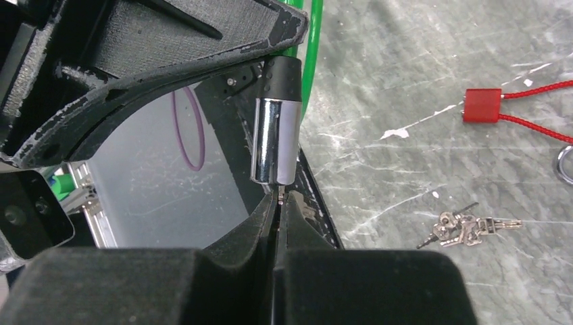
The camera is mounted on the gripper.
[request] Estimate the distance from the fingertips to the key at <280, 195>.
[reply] Distance from the claw tips to the key at <280, 195> is estimated at 0.6 inches.
